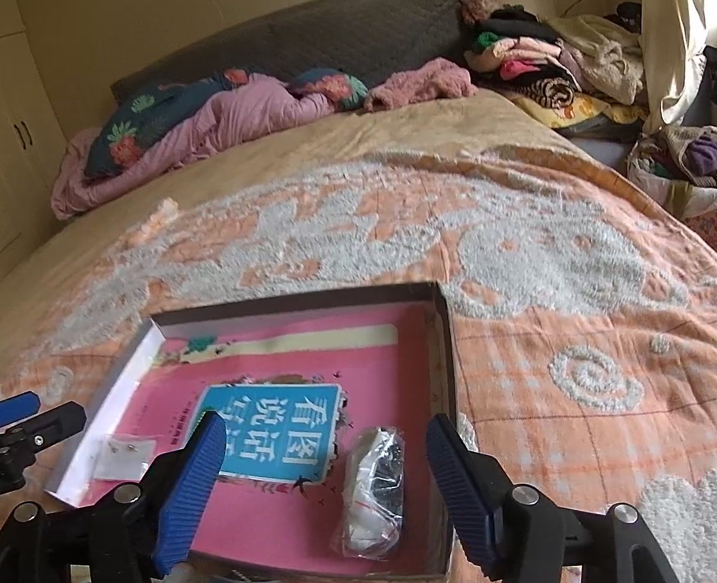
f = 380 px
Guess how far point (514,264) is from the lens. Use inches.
The depth is 14.2 in.
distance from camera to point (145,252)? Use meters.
Estimated at 0.618 m.
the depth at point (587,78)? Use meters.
Point (587,78) sits about 1.119 m away.
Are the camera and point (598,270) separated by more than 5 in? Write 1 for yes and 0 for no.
1
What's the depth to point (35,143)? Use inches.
69.1 in, roughly.
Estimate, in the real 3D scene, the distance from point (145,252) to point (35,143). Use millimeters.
Close to 2411 mm.
